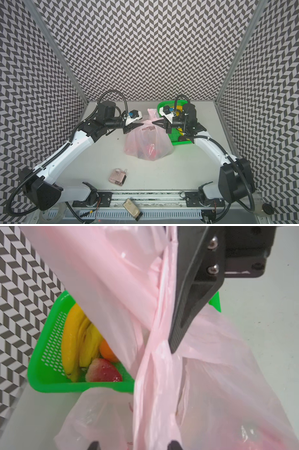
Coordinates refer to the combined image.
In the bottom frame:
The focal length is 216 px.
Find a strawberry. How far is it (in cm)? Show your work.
Location: (102, 374)
Endpoints: (87, 370), (117, 370)
Apparent size = 117 - 87 = 30 px
Physical size ≈ 5.9 cm
Depth = focal length · physical size / apparent size = 216 · 5.9 / 30 = 42.5 cm
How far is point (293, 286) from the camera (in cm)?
44.7
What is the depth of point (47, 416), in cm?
48.2
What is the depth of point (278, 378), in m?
0.365
